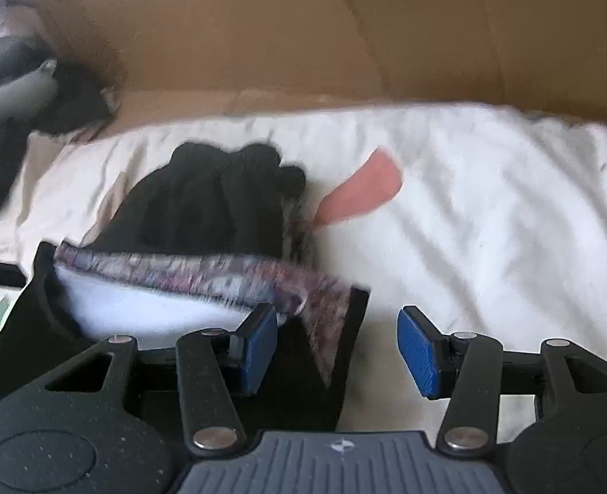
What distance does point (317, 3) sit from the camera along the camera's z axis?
13.60 inches

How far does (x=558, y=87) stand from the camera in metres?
0.281

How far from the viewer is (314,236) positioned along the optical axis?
318 mm

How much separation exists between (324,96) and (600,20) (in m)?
0.301

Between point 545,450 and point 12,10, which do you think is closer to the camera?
point 545,450

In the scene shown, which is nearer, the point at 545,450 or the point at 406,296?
the point at 545,450

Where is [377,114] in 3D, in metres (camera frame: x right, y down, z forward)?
(0.065, -0.119, 0.369)

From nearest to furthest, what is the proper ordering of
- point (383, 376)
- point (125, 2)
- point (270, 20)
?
point (383, 376) → point (270, 20) → point (125, 2)

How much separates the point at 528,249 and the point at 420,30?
0.651ft

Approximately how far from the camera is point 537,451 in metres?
0.050

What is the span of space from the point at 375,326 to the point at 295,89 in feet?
1.040

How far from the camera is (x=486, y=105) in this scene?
31.4 cm

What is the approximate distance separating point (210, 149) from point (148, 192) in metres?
0.066

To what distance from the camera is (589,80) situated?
10.10 inches

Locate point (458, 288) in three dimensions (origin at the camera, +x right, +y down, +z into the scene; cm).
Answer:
(9.3, 2.7, 24.8)

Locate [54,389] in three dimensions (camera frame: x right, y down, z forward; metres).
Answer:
(-0.049, 0.028, 0.070)

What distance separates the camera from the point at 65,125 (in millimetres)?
612

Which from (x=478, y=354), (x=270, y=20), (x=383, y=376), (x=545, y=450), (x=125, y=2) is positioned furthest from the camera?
(x=125, y=2)

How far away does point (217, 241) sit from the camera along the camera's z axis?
30.1 centimetres

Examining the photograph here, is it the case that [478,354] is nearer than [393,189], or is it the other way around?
[478,354]

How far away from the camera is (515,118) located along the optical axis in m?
0.289

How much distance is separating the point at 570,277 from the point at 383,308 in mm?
117

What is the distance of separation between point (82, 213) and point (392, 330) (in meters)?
0.401
